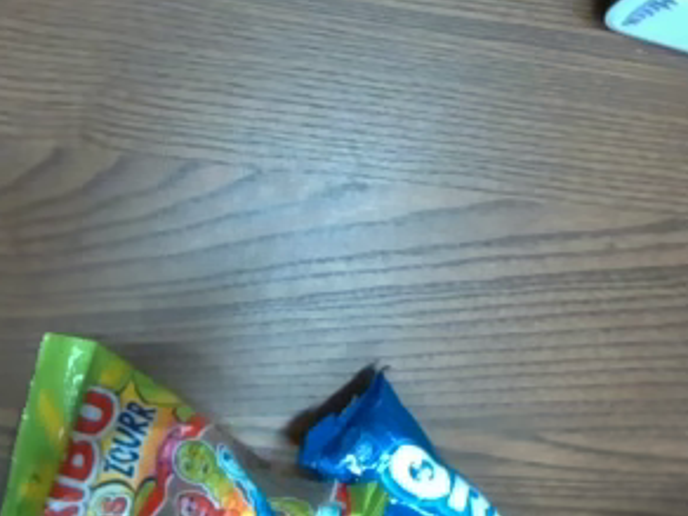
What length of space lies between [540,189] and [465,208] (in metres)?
0.043

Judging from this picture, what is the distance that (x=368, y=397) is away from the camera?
0.370 metres

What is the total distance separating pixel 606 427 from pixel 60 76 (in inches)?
12.95

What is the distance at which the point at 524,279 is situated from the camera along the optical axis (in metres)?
0.403

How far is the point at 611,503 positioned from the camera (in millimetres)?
413

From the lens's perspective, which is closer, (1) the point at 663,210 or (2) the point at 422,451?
(2) the point at 422,451

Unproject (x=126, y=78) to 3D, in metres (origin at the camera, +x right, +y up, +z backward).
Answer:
(-0.104, 0.085, -0.357)

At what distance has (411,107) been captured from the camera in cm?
38.9

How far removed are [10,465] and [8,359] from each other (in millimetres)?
48

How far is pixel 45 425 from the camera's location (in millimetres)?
344

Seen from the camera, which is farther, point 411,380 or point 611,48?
point 611,48

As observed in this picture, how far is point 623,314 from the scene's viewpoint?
416mm

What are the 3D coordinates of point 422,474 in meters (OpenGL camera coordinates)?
(0.035, -0.098, -0.352)

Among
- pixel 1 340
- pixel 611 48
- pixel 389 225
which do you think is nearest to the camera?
pixel 1 340

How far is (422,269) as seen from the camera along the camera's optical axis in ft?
1.280

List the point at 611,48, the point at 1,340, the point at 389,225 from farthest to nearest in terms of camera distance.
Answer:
1. the point at 611,48
2. the point at 389,225
3. the point at 1,340

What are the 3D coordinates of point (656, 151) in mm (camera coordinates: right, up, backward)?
(170, 58, -421)

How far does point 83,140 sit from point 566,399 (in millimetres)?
277

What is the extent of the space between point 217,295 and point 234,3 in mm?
143

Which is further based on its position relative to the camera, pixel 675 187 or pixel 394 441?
pixel 675 187

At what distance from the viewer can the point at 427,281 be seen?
39.1 cm

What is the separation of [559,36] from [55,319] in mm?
294

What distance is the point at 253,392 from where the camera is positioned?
370 mm
